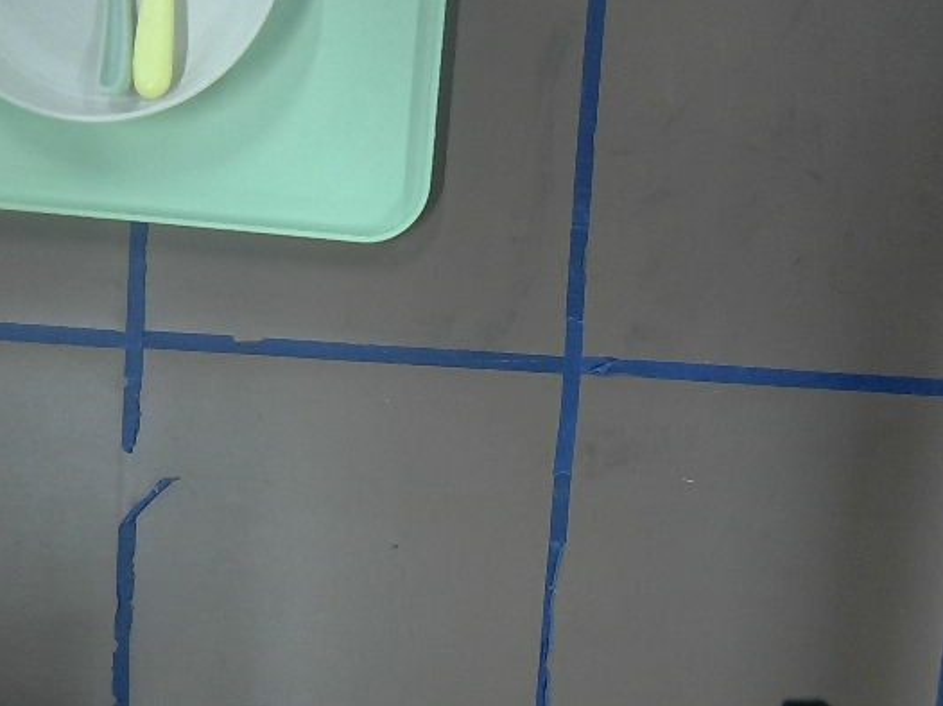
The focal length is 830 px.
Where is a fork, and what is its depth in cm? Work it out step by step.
Position in the image: (156, 47)
Edge pixels: (133, 46), (178, 46)
Size in the image = 178 - 133 = 45 px
Actual size ≈ 2.4 cm
Depth = focal length × actual size / size in the image = 830 × 2.4 / 45 = 44.3 cm
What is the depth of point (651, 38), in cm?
45.7
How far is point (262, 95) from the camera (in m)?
0.453
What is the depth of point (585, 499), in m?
0.476
